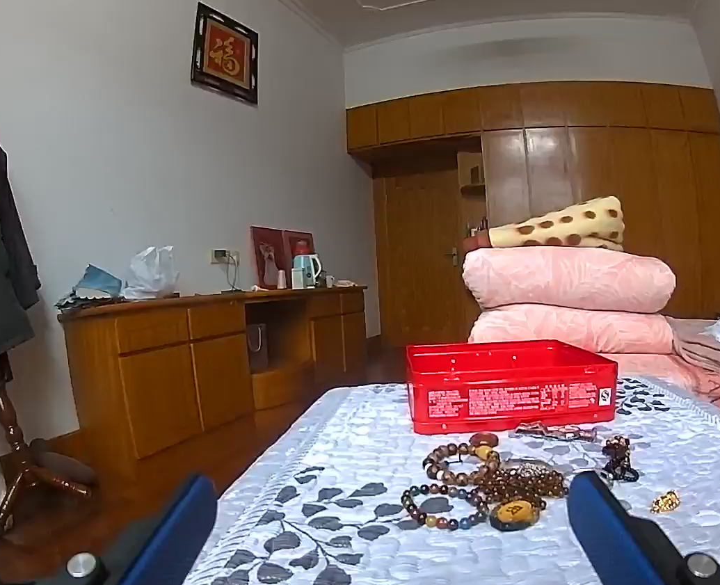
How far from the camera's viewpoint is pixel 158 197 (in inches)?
85.86

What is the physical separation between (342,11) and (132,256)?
3.166 meters

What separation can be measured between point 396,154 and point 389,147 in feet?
0.688

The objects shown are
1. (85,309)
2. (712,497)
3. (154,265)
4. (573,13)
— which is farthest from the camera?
(573,13)

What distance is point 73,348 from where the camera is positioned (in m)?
1.582

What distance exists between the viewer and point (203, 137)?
250.2 centimetres

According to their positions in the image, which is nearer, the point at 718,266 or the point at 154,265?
the point at 154,265

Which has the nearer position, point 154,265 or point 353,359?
point 154,265

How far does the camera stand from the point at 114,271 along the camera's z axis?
1.899 m

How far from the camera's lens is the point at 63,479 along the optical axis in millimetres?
1119

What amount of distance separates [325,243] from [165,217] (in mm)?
1780

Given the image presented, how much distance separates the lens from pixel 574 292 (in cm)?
112.9

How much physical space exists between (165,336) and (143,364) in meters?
0.160

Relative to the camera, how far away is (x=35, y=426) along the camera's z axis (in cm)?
140.4

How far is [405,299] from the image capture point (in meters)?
4.598

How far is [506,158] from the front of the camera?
3.605 metres

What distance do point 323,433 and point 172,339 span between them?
55.88 inches

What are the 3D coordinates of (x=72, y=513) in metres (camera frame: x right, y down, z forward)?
(-1.027, 0.706, 1.088)

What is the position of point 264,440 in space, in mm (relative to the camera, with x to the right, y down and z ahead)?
(-426, 634, 1761)

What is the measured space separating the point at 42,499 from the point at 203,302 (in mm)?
1108

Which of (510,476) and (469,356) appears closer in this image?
(510,476)

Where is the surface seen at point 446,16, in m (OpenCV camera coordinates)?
(0.793, -2.844, 3.629)

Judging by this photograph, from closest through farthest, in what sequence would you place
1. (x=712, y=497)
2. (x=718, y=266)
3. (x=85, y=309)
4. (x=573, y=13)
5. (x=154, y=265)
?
1. (x=712, y=497)
2. (x=85, y=309)
3. (x=154, y=265)
4. (x=718, y=266)
5. (x=573, y=13)
